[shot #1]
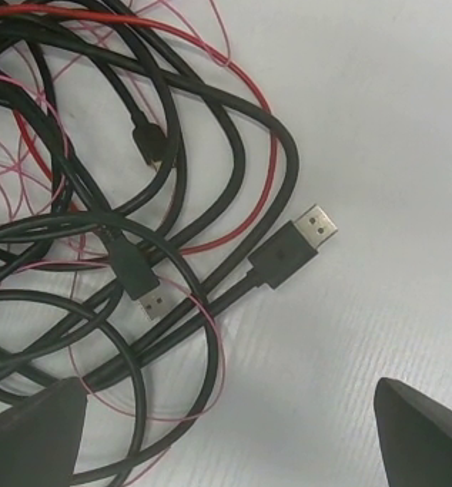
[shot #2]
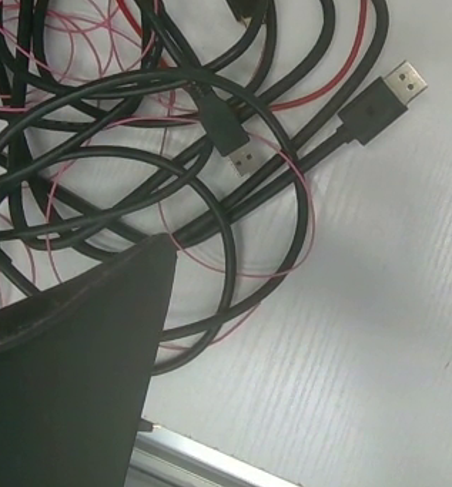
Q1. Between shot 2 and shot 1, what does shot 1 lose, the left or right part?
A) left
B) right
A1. A

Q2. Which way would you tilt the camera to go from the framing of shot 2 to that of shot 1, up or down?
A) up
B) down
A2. A

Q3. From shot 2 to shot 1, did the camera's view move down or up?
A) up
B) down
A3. A

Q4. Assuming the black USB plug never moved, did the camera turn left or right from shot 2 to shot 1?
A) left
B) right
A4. B

